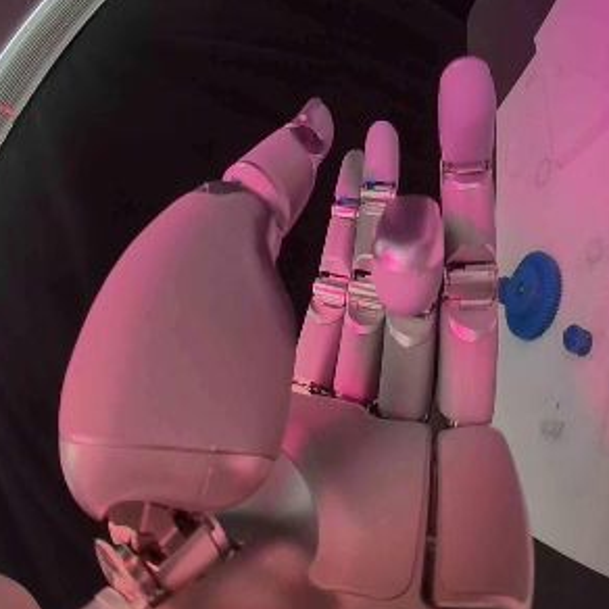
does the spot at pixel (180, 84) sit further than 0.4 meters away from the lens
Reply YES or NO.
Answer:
YES
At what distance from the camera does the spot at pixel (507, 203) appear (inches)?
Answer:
10.4
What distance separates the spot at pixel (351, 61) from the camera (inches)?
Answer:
26.7
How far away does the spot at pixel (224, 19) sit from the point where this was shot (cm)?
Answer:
73.7
